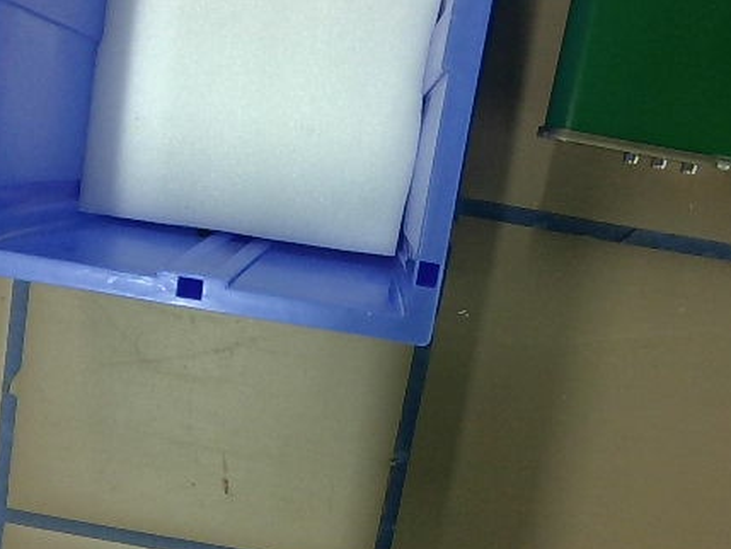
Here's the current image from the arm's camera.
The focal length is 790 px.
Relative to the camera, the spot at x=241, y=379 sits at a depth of 474 mm.
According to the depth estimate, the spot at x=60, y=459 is 484 mm from the camera.
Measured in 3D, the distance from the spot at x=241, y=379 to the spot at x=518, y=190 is 198 mm.
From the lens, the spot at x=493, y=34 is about 440 mm away.
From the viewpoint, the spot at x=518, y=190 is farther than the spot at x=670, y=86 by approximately 79 mm.
